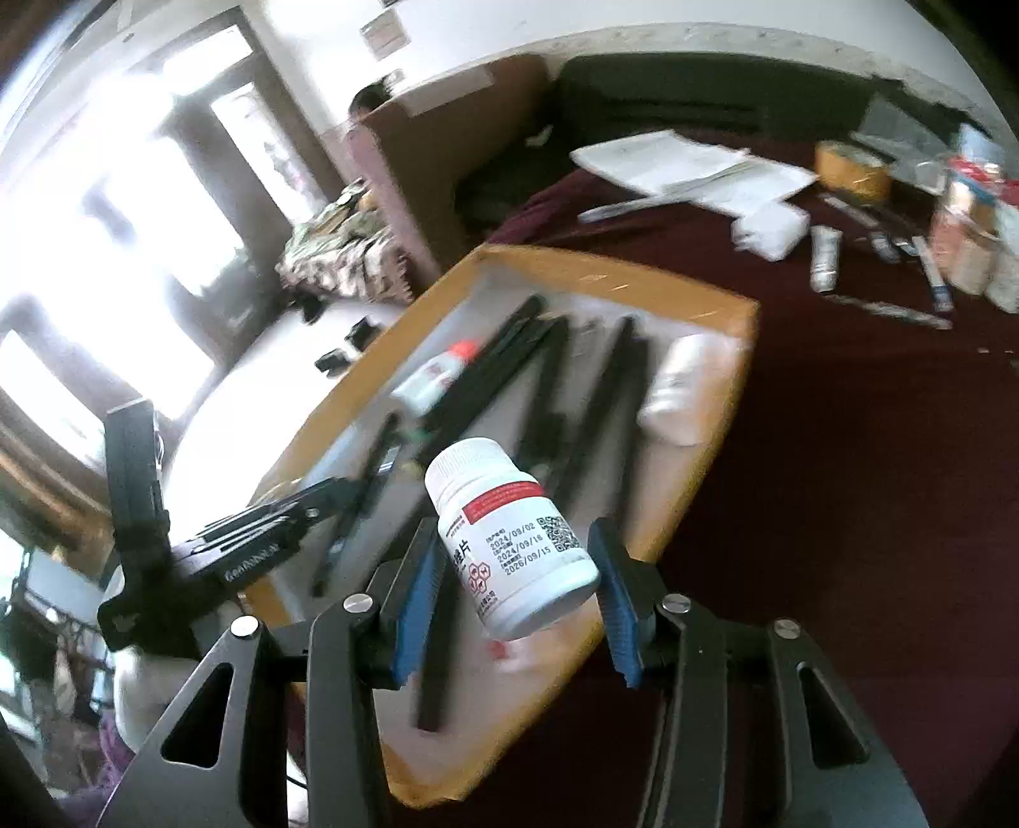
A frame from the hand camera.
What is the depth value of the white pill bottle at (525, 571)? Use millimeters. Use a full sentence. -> The distance between the lens and the white pill bottle at (525, 571) is 93 mm.
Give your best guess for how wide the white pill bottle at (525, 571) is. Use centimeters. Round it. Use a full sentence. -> In reality, the white pill bottle at (525, 571) is 3 cm wide.
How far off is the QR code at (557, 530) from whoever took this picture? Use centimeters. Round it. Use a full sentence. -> Looking through the camera, the QR code at (557, 530) is about 10 cm away.
